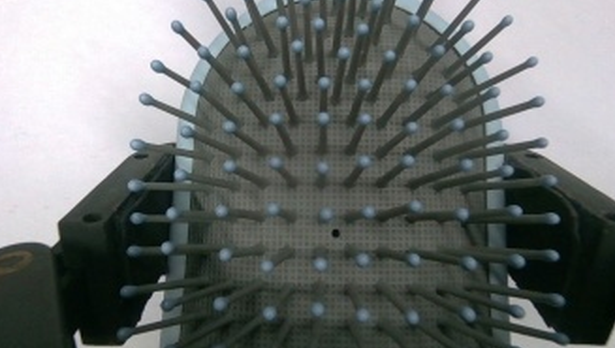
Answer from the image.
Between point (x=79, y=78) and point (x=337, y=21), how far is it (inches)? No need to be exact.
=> Roughly 5 in in a straight line.
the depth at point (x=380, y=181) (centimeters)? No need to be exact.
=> It's roughly 8 cm from the lens.
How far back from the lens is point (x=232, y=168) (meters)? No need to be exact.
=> Roughly 0.08 m.
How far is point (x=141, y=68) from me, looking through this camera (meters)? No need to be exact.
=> I'd say 0.16 m.
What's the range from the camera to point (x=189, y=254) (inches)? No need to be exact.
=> Its depth is about 3 in.
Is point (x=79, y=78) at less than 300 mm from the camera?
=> Yes
